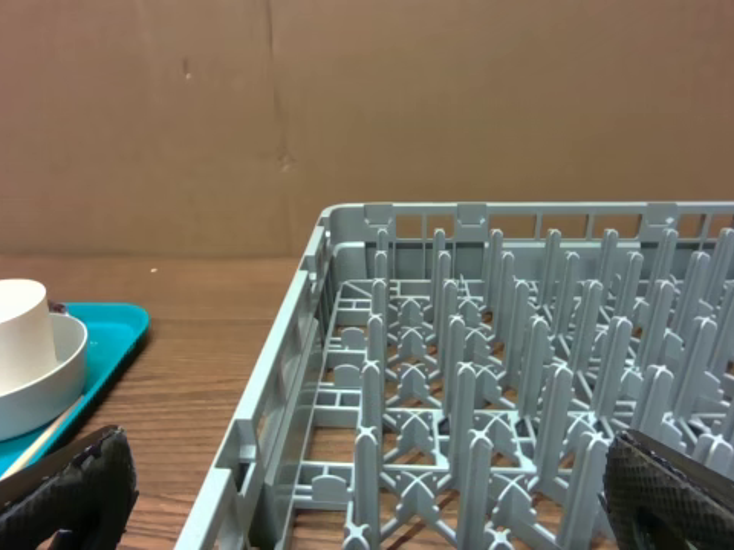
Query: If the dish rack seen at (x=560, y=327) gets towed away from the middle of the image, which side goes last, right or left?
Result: left
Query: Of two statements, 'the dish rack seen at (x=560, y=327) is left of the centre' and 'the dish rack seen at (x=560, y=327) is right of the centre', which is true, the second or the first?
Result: the second
